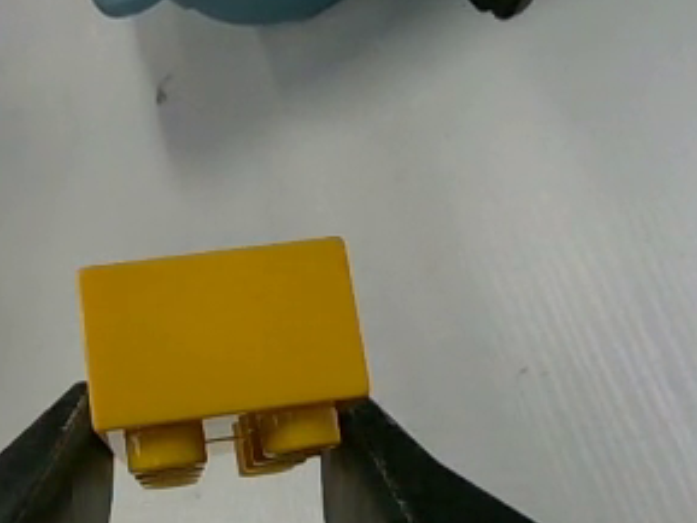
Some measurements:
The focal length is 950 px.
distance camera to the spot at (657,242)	0.336 m
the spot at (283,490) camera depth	0.365 m
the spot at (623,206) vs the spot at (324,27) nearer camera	the spot at (623,206)
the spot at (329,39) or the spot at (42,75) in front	the spot at (329,39)
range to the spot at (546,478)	0.322 m
